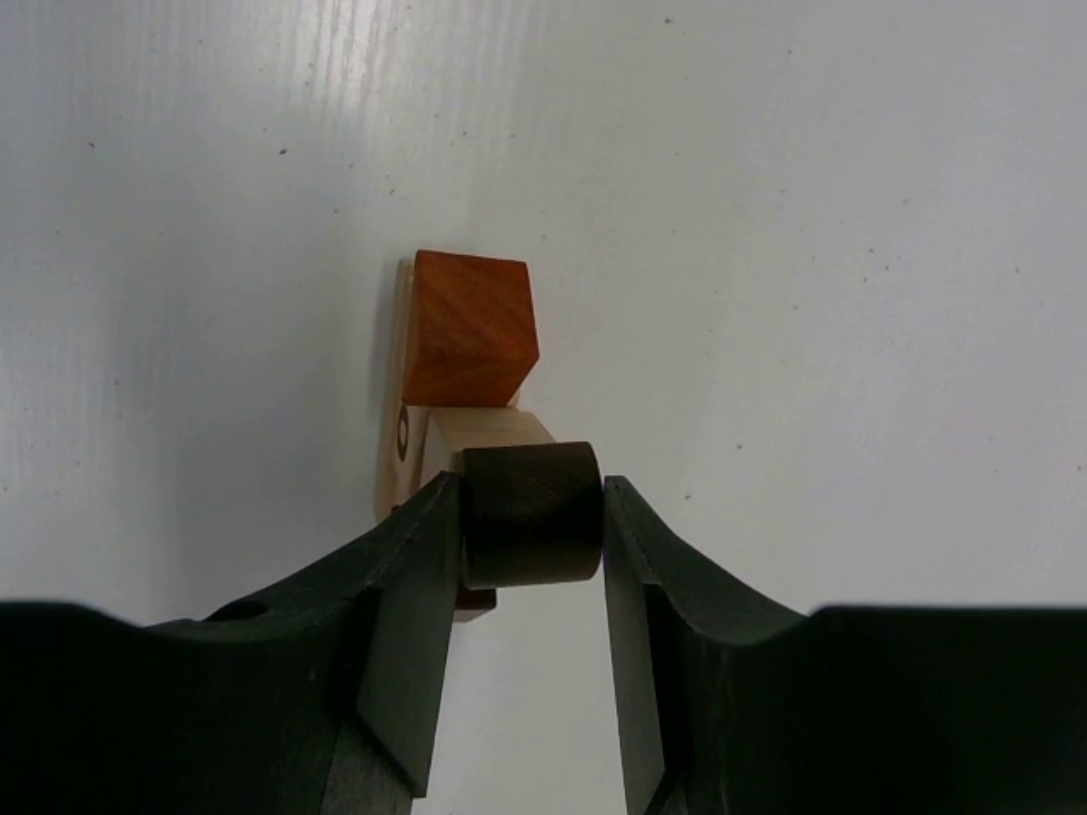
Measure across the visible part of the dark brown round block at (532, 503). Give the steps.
Physical span ~ 3.1 cm
Opposite edges: (532, 445), (532, 583)
Apparent span = 583 - 445 = 138 px
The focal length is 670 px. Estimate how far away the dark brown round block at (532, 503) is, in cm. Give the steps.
Distance = focal length * physical span / apparent span = 670 * 3.1 / 138 = 15.1 cm
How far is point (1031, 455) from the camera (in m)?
0.356
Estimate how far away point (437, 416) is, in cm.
17.3
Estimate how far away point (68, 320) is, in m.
0.182
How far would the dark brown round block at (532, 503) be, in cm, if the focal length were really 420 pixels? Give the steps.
Distance = focal length * physical span / apparent span = 420 * 3.1 / 138 = 9.4 cm
